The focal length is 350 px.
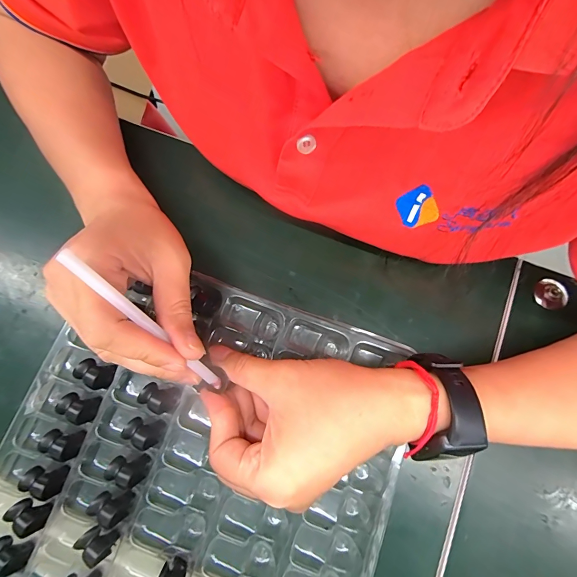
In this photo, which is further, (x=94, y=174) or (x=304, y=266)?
(x=304, y=266)

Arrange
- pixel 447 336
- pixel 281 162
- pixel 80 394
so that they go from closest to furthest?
pixel 281 162, pixel 80 394, pixel 447 336

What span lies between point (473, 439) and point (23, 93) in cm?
36.8

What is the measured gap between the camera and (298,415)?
0.574 ft

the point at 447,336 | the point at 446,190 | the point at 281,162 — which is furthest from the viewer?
the point at 447,336

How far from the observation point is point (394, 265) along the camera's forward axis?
0.942 ft

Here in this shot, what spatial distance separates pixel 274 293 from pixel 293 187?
3.41 inches

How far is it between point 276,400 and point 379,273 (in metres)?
0.148

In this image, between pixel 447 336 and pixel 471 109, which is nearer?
pixel 471 109

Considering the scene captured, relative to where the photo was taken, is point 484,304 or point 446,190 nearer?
point 446,190

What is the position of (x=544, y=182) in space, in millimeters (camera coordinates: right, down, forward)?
(123, -51, 168)

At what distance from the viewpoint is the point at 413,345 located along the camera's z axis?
0.272 meters

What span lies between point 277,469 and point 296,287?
14.6 centimetres

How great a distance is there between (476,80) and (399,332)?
18.2 centimetres

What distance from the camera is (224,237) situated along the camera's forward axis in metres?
0.310

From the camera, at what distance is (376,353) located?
26.0 centimetres

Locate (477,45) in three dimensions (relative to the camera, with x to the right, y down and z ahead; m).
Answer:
(0.071, -0.091, 0.131)

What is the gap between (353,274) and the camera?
0.286m

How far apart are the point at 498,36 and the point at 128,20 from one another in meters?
0.208

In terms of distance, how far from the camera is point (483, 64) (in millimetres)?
131

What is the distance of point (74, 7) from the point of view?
21.3cm

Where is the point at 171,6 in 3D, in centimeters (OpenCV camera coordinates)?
(-6.3, -15.1, 18.8)

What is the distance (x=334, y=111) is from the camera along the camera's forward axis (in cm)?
17.4
